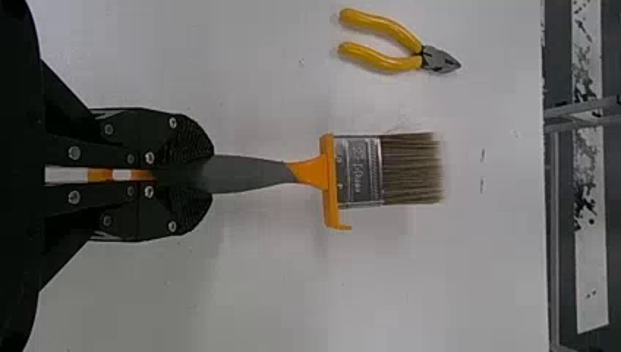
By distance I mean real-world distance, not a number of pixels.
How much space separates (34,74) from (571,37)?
8.975 ft

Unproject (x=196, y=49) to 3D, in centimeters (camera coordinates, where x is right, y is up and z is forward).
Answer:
(-8.5, 9.4, 23.6)

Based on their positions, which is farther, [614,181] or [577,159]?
[614,181]

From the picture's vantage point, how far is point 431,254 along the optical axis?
337 mm

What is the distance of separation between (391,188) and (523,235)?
1.009 ft

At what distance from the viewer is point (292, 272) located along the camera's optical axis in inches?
10.36

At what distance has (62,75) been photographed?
0.198m

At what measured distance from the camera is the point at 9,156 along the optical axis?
3.44 inches

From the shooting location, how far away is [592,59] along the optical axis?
6.978ft

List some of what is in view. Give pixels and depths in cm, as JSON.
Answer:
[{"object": "paintbrush", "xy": [358, 170], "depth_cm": 21.2}]

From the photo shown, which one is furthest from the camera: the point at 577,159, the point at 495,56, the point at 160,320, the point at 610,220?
the point at 610,220

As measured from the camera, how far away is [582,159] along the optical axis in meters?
2.009

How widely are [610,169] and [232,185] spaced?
115.34 inches

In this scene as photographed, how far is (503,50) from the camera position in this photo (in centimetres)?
41.3

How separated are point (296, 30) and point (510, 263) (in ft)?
1.240

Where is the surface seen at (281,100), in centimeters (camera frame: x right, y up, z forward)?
(-2.4, 6.2, 26.6)

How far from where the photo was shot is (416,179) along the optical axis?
22.2 centimetres

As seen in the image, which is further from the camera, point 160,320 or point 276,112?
point 276,112
